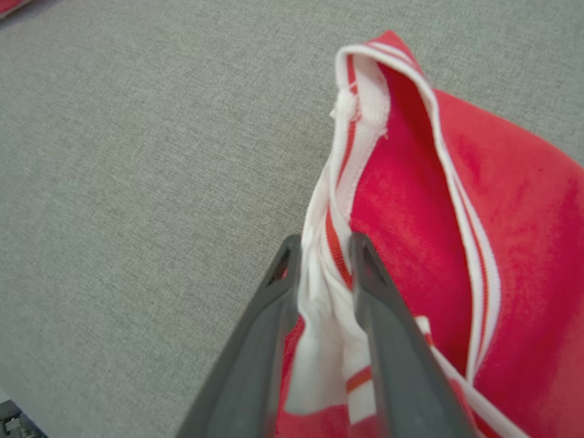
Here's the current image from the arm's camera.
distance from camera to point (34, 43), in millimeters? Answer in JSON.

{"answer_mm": 243}

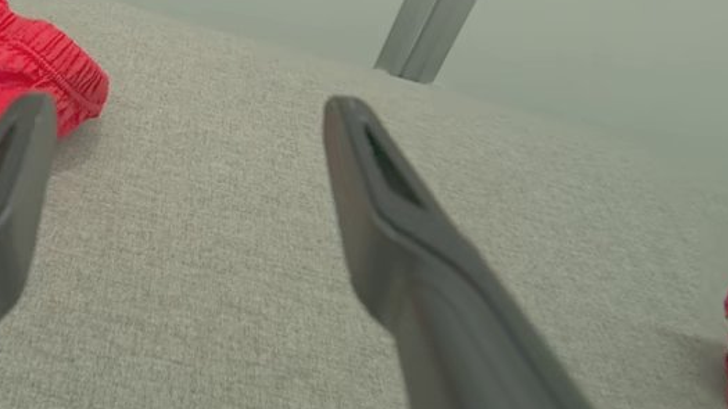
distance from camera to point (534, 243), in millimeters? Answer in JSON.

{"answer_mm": 376}

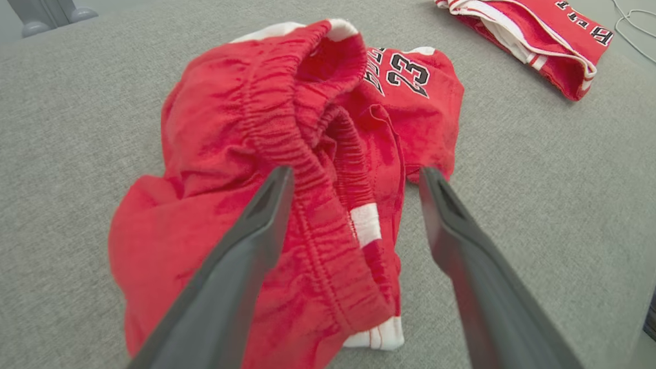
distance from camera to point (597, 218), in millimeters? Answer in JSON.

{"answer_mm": 215}

